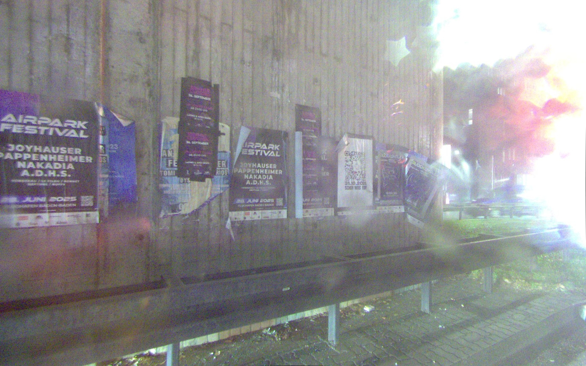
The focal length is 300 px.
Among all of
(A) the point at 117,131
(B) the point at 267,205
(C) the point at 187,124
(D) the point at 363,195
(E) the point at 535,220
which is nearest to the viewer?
(A) the point at 117,131

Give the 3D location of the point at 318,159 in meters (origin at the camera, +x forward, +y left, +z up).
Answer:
(3.22, -0.25, 0.26)

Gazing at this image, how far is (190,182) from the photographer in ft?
8.30

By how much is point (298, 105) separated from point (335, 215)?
1218 millimetres

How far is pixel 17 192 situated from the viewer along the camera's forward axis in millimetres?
1927

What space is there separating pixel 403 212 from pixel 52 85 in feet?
12.4

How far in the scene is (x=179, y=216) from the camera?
2.45 m

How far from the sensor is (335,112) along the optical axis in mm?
3375

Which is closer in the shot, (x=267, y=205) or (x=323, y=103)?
(x=267, y=205)

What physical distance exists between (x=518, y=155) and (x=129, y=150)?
5984cm

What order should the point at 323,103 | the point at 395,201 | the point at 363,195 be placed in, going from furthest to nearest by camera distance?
the point at 395,201 > the point at 363,195 > the point at 323,103

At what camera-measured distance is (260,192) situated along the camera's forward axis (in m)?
2.86

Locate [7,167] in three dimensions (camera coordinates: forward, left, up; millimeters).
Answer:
(1899, 1817, 108)

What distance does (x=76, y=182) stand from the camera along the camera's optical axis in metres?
2.10

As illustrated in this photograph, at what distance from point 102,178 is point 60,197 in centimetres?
28

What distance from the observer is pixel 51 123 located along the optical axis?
80.3 inches

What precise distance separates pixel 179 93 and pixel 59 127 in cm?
85

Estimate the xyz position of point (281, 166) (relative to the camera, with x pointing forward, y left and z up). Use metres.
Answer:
(3.00, 0.13, 0.18)

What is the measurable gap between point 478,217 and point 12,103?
14012mm

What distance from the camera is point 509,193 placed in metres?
16.4

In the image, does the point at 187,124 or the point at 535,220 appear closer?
the point at 187,124

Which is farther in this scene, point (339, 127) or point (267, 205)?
point (339, 127)

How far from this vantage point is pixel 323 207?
10.8ft
